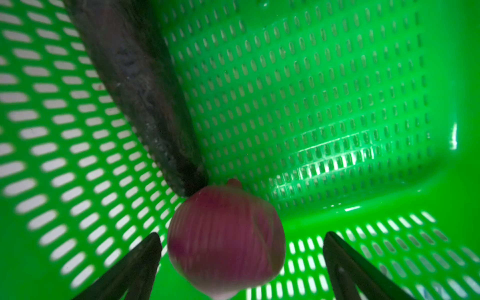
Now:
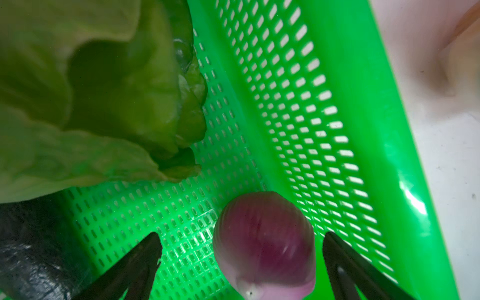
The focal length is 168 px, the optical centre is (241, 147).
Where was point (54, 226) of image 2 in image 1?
[170, 75]
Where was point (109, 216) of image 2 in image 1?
[218, 83]
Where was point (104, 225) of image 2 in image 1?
[212, 93]
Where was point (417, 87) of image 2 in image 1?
out of view
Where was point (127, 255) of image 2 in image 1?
on the gripper
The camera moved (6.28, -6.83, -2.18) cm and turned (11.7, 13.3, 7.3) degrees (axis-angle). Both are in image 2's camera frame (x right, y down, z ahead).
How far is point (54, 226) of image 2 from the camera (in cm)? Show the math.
Same point in image 1: (170, 75)
Lens distortion: small, but non-square pixels can throw off triangulation
Depth ≈ 12.2 cm
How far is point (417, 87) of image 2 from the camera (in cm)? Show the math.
Same point in image 1: out of view, so can't triangulate
Depth ≈ 18.2 cm
